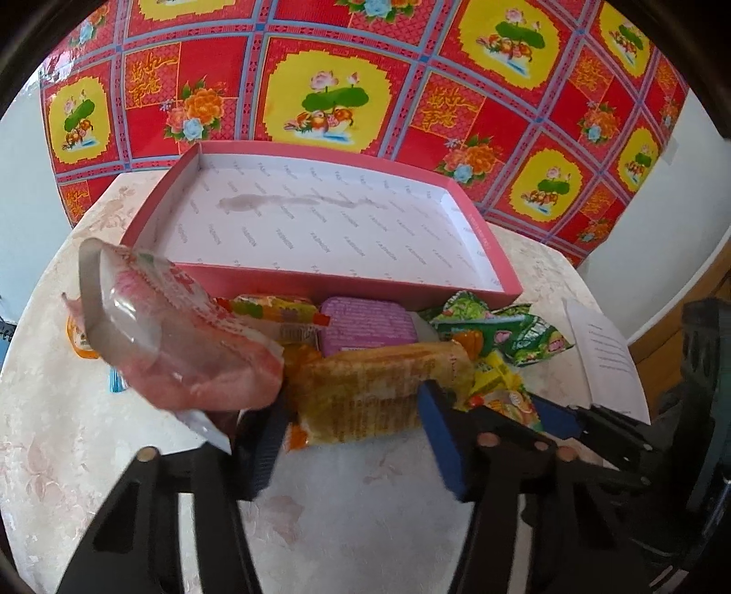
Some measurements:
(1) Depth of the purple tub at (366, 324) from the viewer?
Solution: 152 mm
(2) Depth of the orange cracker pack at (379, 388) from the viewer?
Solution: 113 mm
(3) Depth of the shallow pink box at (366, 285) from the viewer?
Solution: 156 mm
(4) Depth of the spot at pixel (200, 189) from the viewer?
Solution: 210 mm
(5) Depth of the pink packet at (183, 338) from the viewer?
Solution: 58 mm
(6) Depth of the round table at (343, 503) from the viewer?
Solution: 109 mm
